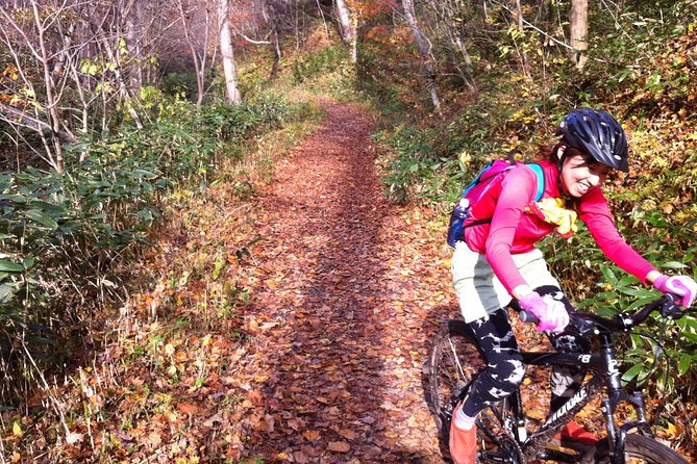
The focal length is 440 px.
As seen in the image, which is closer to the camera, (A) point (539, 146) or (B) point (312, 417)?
(A) point (539, 146)

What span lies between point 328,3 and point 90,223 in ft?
110

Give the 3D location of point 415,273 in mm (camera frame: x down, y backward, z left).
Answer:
(584, -6293, -947)

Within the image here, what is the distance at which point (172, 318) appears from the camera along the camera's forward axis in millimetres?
4723

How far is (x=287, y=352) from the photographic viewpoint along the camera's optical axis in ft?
15.2

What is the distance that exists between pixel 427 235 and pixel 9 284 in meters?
5.58

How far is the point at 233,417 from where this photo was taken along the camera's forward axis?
362 centimetres

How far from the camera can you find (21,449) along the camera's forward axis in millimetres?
3070

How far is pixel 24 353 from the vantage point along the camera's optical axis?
369 centimetres

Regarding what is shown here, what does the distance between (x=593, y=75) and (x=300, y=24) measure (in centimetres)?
3022

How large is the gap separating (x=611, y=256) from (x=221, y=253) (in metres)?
4.77

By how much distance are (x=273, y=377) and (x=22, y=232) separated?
2.52m

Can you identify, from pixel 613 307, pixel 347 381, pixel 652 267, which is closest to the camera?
pixel 652 267

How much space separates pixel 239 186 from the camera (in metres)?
8.62

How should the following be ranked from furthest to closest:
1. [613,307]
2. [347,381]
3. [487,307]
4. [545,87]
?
[545,87]
[347,381]
[613,307]
[487,307]

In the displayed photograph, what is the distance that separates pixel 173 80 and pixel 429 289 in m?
21.9

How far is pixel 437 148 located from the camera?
392 inches

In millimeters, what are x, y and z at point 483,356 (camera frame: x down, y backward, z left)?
(830, -2955, -903)

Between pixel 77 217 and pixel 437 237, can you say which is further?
pixel 437 237

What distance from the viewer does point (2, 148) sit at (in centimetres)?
1040

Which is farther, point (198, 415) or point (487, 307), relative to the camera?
point (198, 415)

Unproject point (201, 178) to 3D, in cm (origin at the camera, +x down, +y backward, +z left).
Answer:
(-102, -843, 279)

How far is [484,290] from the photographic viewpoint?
2805mm
